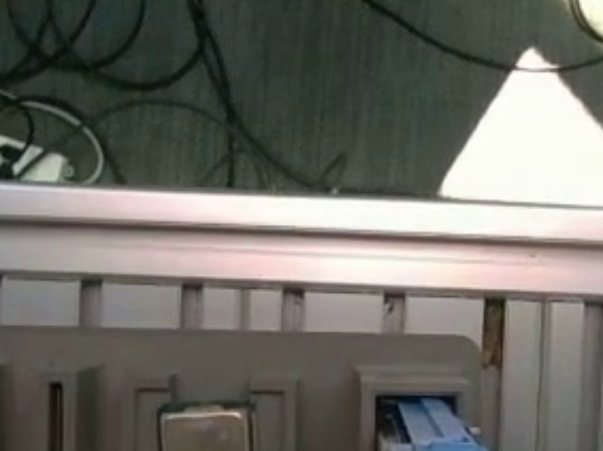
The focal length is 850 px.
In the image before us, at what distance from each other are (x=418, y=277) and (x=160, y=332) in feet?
0.335

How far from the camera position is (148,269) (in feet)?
1.106

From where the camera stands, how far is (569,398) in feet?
1.052

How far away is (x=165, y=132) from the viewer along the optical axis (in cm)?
118.6

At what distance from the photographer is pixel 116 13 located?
120.6 cm

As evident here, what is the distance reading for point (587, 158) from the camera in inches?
44.88

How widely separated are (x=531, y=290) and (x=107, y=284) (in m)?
0.167

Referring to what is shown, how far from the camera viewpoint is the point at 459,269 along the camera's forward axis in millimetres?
329

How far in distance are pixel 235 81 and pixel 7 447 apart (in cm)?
90.8

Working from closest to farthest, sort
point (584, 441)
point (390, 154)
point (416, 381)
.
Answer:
point (416, 381) → point (584, 441) → point (390, 154)

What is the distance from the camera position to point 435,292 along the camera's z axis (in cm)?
32.9

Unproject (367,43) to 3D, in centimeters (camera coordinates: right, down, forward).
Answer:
(9.3, -24.7, 117.5)

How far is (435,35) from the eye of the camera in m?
1.169

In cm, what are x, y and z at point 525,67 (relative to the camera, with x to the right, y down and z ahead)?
(30.8, -21.7, 115.7)

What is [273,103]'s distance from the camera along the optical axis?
117.8 cm

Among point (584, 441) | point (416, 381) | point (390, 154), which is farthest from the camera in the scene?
point (390, 154)

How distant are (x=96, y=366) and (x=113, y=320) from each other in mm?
21

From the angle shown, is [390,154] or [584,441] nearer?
[584,441]

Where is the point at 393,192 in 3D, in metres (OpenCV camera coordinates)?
(0.127, -0.044, 1.154)

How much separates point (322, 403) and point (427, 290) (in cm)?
6.0

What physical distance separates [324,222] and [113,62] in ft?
3.061

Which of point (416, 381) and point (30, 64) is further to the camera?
point (30, 64)
